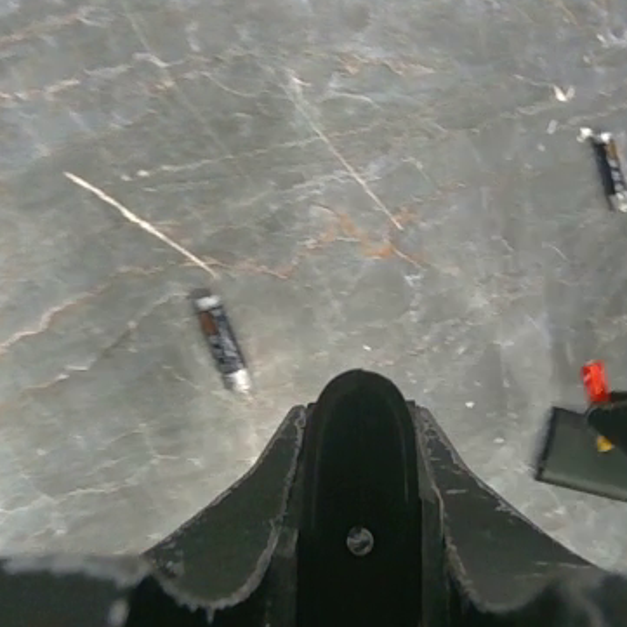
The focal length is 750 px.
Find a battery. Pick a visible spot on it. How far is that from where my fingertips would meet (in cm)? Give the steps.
Where the fingertips would meet: at (361, 424), depth ≈ 14.9 cm
Battery: at (216, 323), depth ≈ 30.5 cm
Forward = object depth - fingertip depth = 30.5 - 14.9 = 15.6 cm
Right of the fingertips ≈ -6.2 cm
Down from the fingertips ≈ -2.0 cm
Straight-line distance = sqrt(forward^2 + right^2 + down^2) = sqrt(15.6^2 + (-6.2)^2 + (-2.0)^2) = 16.9 cm
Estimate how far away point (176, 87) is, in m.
0.30
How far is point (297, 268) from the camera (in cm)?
32.7
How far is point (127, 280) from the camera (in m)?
0.30
